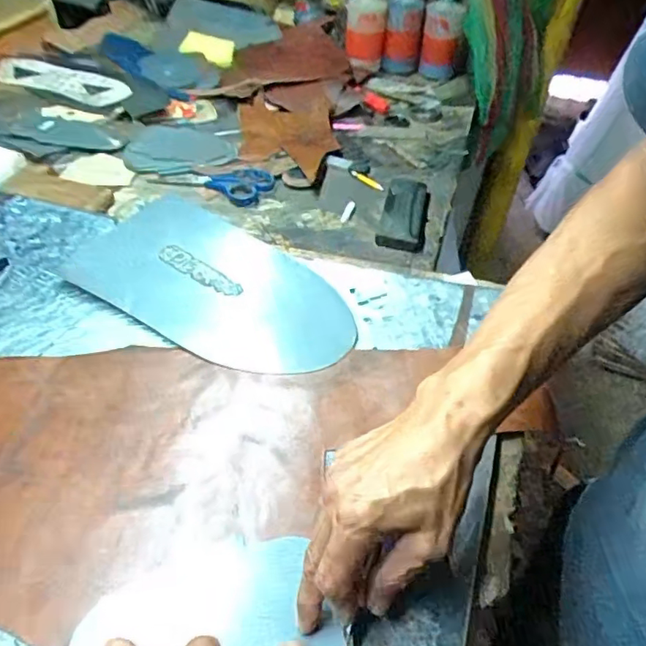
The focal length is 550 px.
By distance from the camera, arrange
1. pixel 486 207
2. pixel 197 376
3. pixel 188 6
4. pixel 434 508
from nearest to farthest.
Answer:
pixel 434 508
pixel 197 376
pixel 188 6
pixel 486 207

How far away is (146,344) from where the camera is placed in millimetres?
527

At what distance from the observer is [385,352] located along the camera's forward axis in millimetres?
513

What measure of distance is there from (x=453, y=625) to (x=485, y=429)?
0.133m

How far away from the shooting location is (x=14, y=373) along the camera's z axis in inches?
19.68

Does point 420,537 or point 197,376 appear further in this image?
point 197,376

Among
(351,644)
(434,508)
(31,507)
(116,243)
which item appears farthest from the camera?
(116,243)

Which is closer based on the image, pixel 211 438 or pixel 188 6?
pixel 211 438

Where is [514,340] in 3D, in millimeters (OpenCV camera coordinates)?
(116, 11, 335)

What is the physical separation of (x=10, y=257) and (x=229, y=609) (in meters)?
0.471

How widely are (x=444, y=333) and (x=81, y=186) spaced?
52.1cm

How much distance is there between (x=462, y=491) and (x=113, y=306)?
1.304 feet

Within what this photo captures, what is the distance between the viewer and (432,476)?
1.012 ft

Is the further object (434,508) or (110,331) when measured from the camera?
(110,331)

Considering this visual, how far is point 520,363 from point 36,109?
2.923 ft

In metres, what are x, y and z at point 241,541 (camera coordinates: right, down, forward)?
(-0.058, 0.156, 0.392)

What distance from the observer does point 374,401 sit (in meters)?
0.475

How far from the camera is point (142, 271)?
22.89 inches

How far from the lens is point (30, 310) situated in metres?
0.563

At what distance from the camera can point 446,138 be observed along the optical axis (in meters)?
0.934

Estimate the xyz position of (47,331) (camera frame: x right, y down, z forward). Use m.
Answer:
(-0.272, 0.008, 0.544)

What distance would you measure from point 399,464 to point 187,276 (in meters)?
0.342

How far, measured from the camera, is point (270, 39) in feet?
3.730
